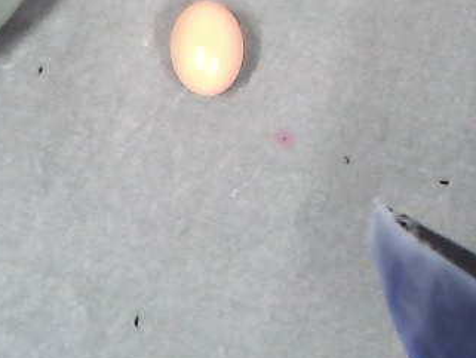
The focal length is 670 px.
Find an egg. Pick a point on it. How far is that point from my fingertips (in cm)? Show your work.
Where the fingertips would meet: at (156, 220), depth: about 13.4 cm
Egg: at (206, 48), depth: about 37.7 cm
Forward = object depth - fingertip depth = 37.7 - 13.4 = 24.3 cm
Right of the fingertips: about 2.8 cm
Down from the fingertips: about -5.0 cm
Distance = sqrt(forward^2 + right^2 + down^2) = sqrt(24.3^2 + 2.8^2 + (-5.0)^2) = 25.0 cm
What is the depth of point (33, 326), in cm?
36.2
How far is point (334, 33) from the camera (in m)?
0.411
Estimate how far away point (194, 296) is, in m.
0.360
